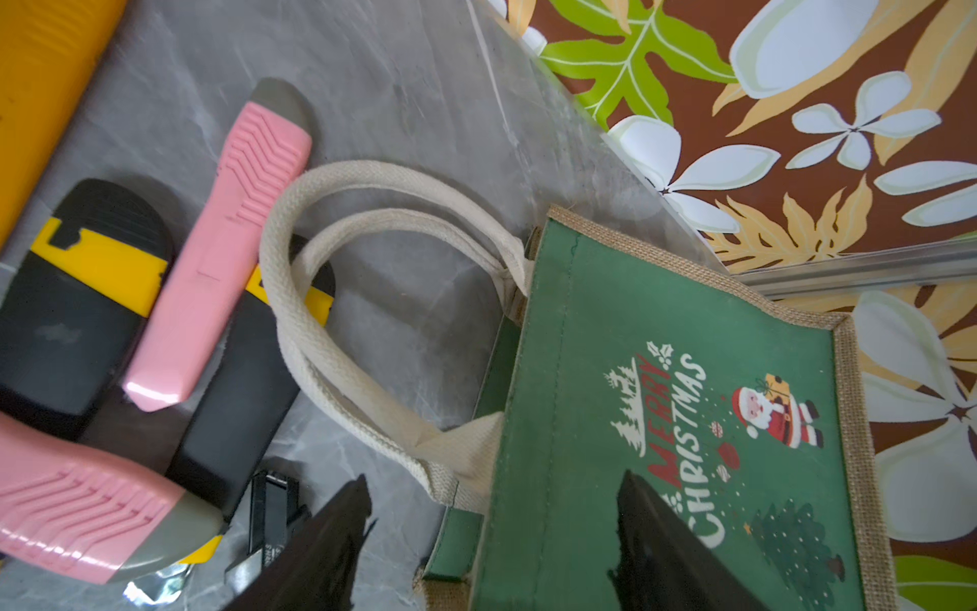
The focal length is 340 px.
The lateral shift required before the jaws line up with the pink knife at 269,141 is 11.3 cm left.
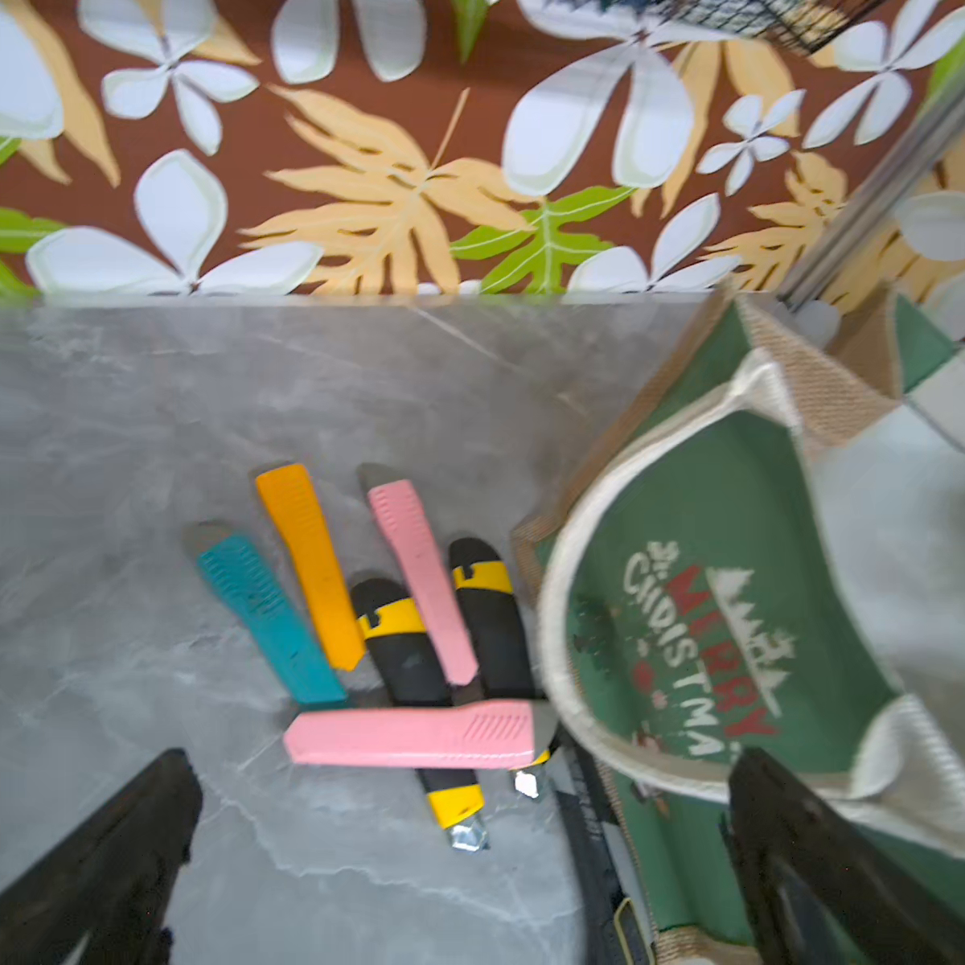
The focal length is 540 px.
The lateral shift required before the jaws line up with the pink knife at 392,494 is 5.0 cm left.
